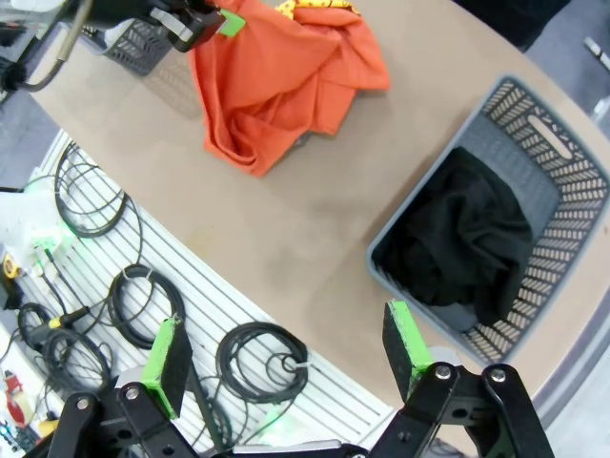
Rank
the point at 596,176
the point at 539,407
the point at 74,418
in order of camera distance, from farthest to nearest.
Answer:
the point at 539,407 > the point at 596,176 > the point at 74,418

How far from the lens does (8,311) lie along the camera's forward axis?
0.743 meters

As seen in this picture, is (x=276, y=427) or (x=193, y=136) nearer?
(x=193, y=136)

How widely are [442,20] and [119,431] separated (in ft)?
2.051

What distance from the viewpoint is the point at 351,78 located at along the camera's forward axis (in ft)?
1.394

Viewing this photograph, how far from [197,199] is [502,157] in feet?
1.521

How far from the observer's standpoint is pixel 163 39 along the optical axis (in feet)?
1.554

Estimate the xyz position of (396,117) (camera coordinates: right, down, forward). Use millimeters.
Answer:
(133, -174, 471)

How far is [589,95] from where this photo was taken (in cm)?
119.9

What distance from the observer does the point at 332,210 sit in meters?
0.485

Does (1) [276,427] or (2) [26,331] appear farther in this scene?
(2) [26,331]

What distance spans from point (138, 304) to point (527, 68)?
86.9 centimetres

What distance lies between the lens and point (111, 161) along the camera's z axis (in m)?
0.523

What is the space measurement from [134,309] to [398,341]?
696mm

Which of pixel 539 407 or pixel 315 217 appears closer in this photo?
pixel 315 217

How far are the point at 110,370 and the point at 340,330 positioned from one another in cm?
55.9

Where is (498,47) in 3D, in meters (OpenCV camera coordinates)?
(0.320, -0.314, 0.448)

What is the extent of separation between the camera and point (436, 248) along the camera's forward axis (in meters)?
0.328

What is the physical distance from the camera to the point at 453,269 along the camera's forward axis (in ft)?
1.127

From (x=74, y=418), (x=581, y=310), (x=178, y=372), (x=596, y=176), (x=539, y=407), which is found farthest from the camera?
(x=539, y=407)

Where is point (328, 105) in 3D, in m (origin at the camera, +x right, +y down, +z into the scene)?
(0.030, -0.169, 0.420)

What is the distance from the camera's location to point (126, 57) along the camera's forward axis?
0.435 m

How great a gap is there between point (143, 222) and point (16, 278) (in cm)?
48.6
